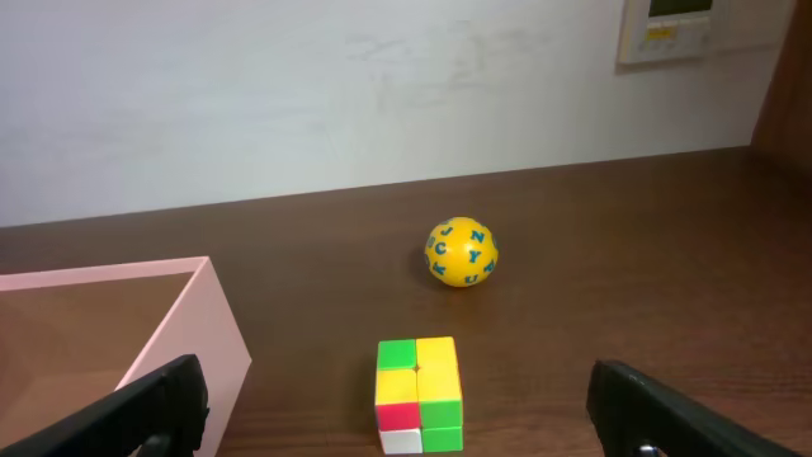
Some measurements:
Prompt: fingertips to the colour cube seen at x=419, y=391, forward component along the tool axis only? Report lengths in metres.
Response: 0.102

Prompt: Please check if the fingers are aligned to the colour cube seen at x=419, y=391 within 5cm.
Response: no

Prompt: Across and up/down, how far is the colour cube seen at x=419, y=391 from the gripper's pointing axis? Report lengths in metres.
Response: 0.009 to the right, then 0.111 down

